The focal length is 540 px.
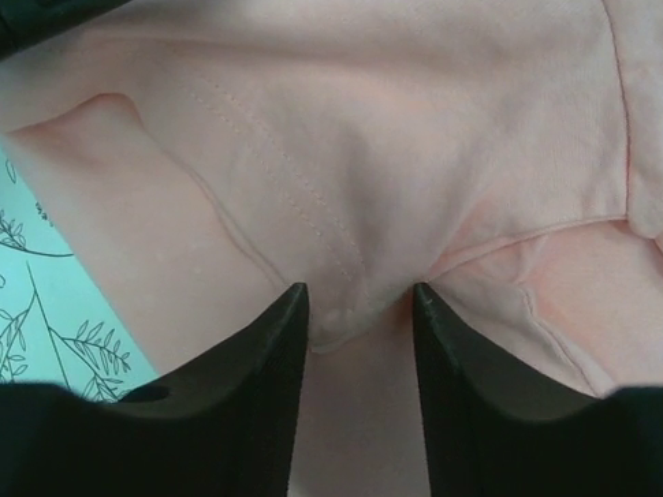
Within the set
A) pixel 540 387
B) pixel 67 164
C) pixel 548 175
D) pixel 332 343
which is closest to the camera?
pixel 540 387

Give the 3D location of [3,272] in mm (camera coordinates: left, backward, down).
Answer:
(115, -194, 8)

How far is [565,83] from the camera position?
130 millimetres

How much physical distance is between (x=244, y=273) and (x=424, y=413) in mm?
70

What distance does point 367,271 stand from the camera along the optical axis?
0.15 metres

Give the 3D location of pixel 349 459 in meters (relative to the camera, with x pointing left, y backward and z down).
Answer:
(-0.005, -0.162, 0.063)

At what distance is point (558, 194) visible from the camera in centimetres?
13.3

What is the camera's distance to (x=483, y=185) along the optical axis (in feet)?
0.45

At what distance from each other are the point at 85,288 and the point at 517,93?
0.15 m

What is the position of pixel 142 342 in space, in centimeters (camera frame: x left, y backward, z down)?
(6.1, -17.8, 3.0)

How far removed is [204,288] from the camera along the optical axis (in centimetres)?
16.9

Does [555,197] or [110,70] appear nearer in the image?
[555,197]

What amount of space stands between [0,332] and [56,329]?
0.075 ft

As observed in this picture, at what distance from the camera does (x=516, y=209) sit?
0.14 metres

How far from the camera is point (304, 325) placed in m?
0.14

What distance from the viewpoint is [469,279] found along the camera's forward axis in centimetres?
14.5

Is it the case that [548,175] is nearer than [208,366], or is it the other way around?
[208,366]

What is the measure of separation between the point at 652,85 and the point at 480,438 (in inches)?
4.22

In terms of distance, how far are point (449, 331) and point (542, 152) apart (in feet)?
0.19

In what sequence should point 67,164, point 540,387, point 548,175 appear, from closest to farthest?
point 540,387, point 548,175, point 67,164

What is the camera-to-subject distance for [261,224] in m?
0.16

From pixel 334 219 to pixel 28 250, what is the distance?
11.3cm
